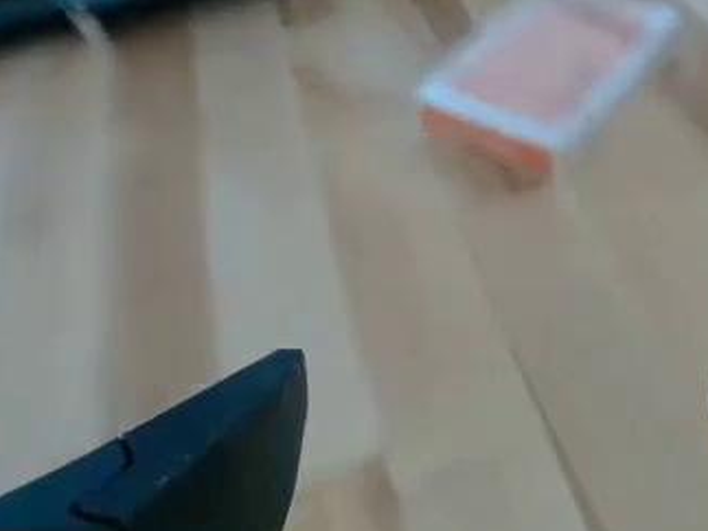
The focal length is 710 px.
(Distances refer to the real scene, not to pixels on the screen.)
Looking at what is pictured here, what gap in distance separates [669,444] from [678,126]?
12.8 centimetres

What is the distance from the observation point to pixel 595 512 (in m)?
0.170

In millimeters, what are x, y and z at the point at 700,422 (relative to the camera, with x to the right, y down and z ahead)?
(91, 41, 176)

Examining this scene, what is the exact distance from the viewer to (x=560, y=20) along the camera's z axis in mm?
275

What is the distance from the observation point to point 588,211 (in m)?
0.232

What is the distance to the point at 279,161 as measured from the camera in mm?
289

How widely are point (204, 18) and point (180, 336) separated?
0.671ft

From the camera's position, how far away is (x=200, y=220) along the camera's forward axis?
27.7 centimetres

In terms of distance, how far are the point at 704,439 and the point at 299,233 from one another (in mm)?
150

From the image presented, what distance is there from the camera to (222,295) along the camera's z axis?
0.249 metres

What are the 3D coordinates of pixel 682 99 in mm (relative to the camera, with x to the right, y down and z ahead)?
(125, -63, 256)

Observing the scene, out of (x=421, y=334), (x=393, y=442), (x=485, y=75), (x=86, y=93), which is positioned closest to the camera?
(x=393, y=442)

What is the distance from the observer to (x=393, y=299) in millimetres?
229

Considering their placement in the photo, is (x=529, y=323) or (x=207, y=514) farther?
(x=529, y=323)

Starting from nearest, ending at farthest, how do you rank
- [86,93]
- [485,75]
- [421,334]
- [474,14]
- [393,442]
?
[393,442] → [421,334] → [485,75] → [474,14] → [86,93]

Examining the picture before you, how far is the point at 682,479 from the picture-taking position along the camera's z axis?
0.168 meters

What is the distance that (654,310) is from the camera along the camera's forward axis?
201mm

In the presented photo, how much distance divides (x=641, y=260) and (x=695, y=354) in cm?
3.7

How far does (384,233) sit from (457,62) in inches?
3.00

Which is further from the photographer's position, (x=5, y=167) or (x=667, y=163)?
(x=5, y=167)

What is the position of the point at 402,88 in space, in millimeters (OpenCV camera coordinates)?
(21, -75, 301)

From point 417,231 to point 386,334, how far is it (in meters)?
0.043

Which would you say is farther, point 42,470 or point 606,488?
point 42,470
